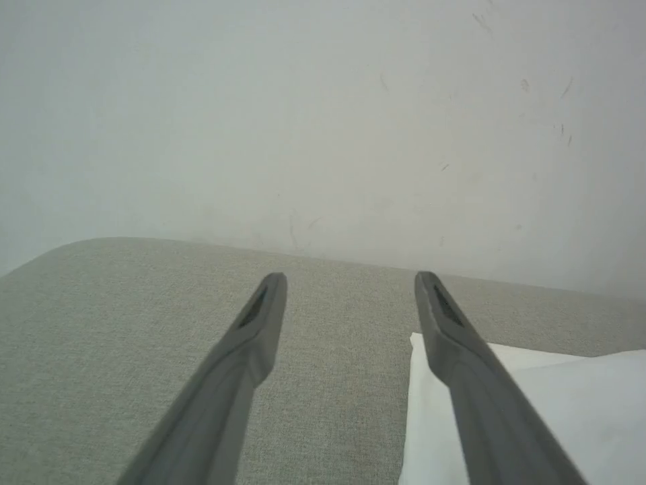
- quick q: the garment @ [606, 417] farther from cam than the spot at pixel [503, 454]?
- Yes
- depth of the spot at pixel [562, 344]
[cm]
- About 29.6 centimetres
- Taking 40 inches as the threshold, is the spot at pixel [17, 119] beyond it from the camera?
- No
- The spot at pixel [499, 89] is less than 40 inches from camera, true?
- Yes
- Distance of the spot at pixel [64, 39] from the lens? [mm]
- About 480 millimetres
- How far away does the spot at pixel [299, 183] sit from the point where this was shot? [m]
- About 0.551 metres
